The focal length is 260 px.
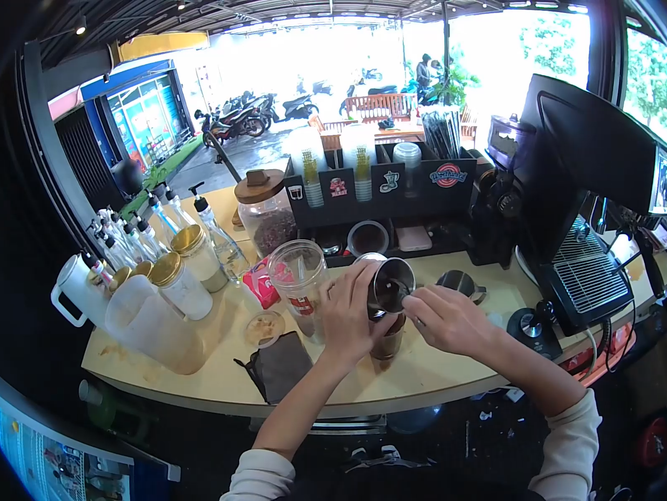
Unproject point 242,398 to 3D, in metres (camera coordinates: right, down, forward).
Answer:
(-0.184, 0.290, 0.423)

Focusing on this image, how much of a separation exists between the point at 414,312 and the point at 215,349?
1.524 ft

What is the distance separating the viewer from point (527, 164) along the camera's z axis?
397 millimetres

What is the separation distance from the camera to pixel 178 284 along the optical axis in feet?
1.58

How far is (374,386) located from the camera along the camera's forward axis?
16.18 inches

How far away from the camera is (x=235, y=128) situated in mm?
5608

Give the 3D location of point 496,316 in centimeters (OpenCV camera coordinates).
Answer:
(34.3, 13.9, 45.1)

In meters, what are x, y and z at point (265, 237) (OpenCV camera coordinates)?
(-0.174, -0.034, 0.646)

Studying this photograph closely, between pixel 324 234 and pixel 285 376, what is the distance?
368 millimetres

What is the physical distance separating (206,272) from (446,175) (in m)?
0.60

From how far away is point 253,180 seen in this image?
1.813 feet

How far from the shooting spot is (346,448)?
105.4cm

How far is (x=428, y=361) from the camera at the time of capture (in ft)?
1.43

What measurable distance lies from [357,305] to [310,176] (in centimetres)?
31.9

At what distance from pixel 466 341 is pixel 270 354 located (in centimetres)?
38.5

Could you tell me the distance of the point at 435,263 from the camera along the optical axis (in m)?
0.58

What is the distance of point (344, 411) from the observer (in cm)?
78.0

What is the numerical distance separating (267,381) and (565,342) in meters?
0.64
